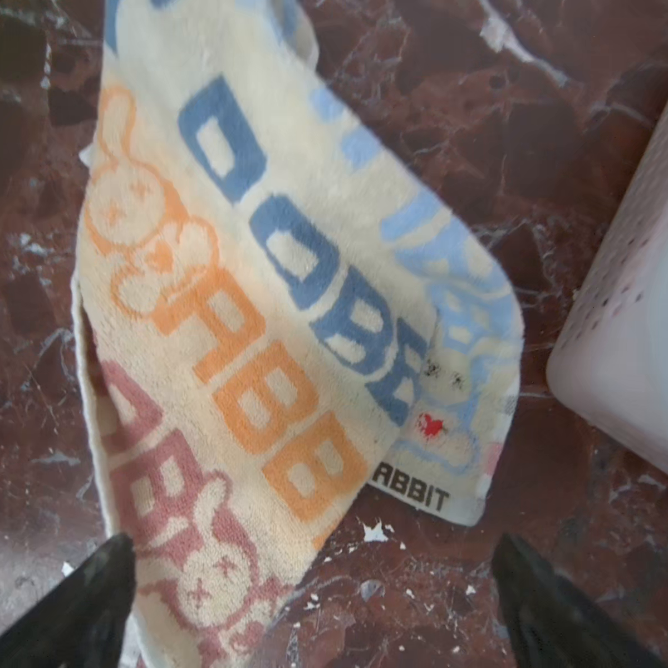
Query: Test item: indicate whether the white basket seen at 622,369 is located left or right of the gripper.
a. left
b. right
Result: b.
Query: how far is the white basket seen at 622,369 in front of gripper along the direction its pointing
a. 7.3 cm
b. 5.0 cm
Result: b.
